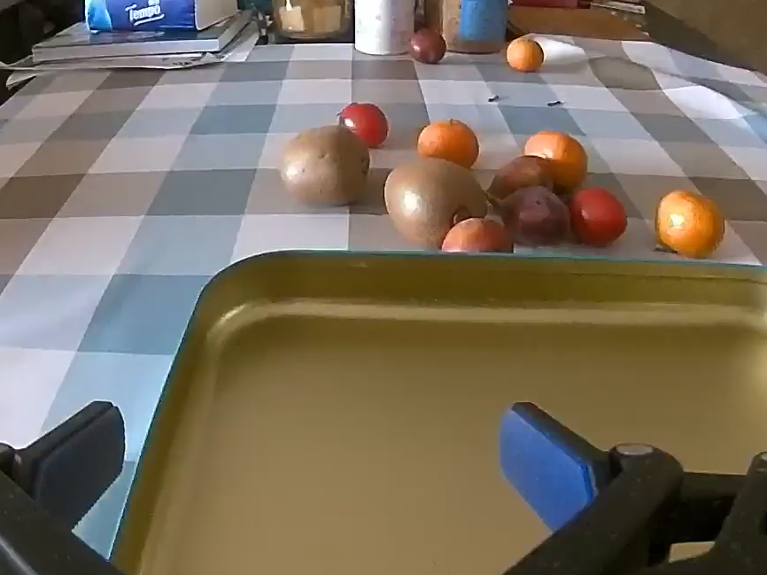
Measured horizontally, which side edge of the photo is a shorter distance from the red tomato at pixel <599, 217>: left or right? Right.
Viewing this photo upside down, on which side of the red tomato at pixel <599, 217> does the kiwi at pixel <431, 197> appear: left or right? Right.
